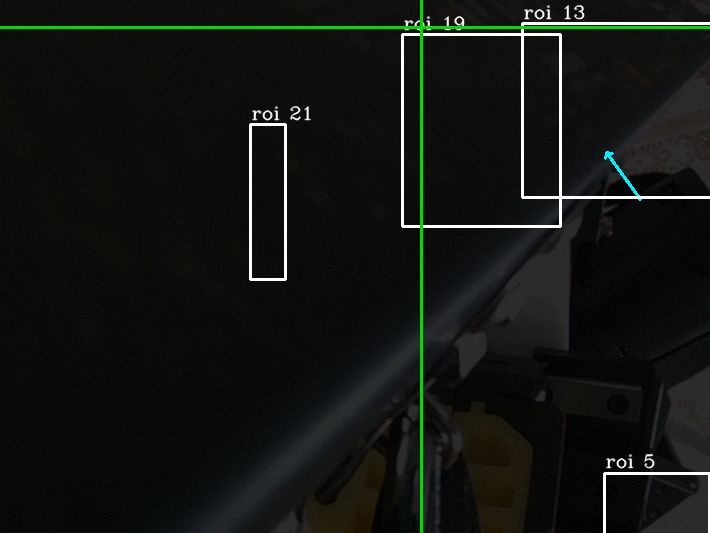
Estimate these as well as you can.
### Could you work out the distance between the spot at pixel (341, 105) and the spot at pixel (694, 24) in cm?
7.2

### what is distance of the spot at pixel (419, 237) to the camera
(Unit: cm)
6.0

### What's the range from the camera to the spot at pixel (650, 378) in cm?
18.2

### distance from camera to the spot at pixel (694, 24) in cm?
10.9

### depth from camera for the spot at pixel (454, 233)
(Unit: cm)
6.2

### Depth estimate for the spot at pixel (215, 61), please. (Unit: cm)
6.3

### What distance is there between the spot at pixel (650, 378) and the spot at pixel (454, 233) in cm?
14.3

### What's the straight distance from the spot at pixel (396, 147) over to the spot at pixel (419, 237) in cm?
1.0

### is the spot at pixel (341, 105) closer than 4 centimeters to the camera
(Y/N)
N.

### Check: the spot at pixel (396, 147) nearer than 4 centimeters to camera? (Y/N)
N.

